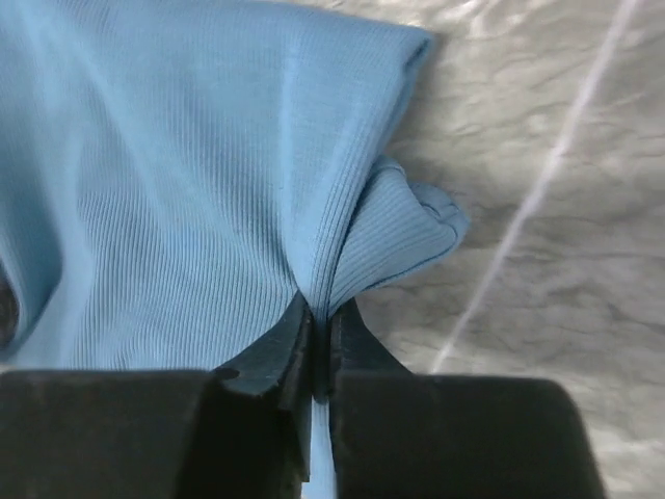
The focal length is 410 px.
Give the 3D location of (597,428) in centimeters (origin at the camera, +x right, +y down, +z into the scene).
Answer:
(8.8, 6.2, 13.8)

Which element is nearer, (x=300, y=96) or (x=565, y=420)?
(x=565, y=420)

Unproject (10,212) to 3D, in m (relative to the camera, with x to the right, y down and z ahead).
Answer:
(-0.140, -0.015, 0.171)

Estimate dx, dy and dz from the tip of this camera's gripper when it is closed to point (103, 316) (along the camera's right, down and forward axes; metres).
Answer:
(-0.096, 0.011, 0.024)

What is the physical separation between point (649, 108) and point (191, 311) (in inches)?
6.32

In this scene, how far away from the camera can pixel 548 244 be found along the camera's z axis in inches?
4.74

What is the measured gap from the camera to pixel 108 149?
0.522 feet

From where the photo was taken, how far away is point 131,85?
143 mm

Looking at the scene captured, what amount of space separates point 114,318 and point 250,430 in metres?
0.152

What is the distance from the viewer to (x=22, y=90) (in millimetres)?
162

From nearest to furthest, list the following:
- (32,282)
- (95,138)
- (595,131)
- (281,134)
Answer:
(595,131) < (281,134) < (95,138) < (32,282)

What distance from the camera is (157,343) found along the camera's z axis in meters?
0.170

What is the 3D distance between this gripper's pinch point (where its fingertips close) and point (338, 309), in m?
0.031

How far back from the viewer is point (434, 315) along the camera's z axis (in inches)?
5.65

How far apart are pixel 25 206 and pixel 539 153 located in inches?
7.89

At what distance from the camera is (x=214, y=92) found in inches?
5.33

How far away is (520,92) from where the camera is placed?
0.354 feet

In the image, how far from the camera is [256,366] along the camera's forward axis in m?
0.078

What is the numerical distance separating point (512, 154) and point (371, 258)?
0.162 ft

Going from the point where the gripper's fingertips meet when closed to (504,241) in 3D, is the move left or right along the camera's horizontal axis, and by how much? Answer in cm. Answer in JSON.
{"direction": "right", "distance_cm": 5.5}

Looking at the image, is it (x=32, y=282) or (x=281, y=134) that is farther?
(x=32, y=282)

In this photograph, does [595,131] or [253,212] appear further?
[253,212]

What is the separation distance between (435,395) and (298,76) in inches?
4.39

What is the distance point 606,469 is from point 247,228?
0.501ft

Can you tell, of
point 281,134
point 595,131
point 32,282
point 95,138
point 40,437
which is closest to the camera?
point 40,437

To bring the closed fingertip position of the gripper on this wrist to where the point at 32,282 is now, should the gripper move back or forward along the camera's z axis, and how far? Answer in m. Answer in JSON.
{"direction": "forward", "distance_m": 0.031}

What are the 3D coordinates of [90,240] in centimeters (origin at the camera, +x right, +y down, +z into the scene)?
(-10.3, -0.3, 16.7)
